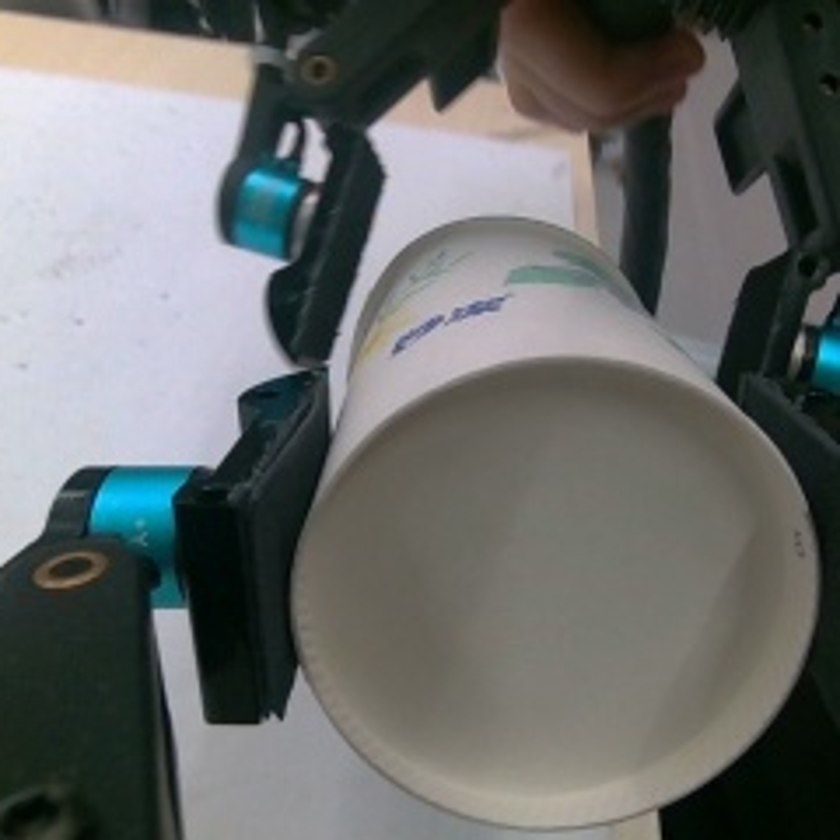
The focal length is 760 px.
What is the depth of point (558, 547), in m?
0.076
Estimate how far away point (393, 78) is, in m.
0.127
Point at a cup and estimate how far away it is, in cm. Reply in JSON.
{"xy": [554, 579], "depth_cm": 7.7}
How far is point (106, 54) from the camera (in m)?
0.454
